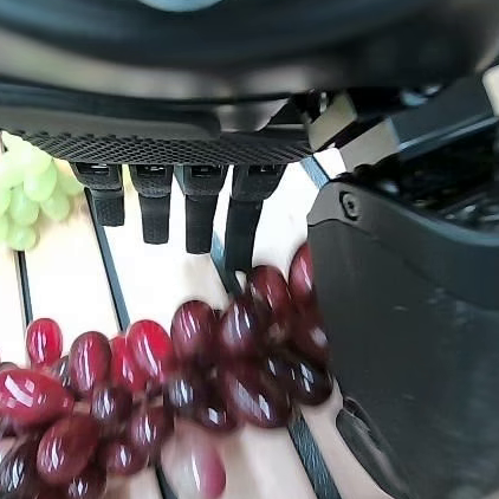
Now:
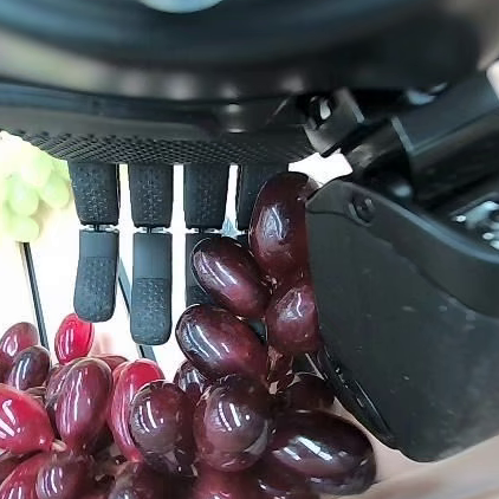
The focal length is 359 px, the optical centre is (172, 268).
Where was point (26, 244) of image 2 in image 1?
[21, 252]
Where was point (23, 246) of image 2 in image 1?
[17, 255]
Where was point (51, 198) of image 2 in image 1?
[51, 209]
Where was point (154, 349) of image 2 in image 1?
hidden
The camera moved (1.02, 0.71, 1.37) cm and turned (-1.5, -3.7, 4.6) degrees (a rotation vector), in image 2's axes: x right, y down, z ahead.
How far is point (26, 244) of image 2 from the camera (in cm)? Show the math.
In image 1: (21, 252)
Lens distortion: small
Without the rotation = (21, 252) rotated by (1.5, 3.7, -4.6) degrees = (46, 254)
Parallax in x = 46 - 26 = 20 px
Pixels from centre = 46 - 172 = -126 px
Depth = (focal length × move right - pixels from centre × move ahead) / parallax = (359 × 1.02 - (-126) × 1.37) / 20 = (366.18 - (-172.62)) / 20 = 538.8 / 20 = 26.9 cm
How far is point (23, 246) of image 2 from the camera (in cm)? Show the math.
In image 1: (17, 255)
Lens distortion: small
Without the rotation = (17, 255) rotated by (1.5, 3.7, -4.6) degrees = (43, 257)
Parallax in x = 43 - 23 = 20 px
Pixels from centre = 43 - 172 = -129 px
Depth = (focal length × move right - pixels from centre × move ahead) / parallax = (359 × 1.02 - (-129) × 1.37) / 20 = (366.18 - (-176.73)) / 20 = 542.91 / 20 = 27.1 cm
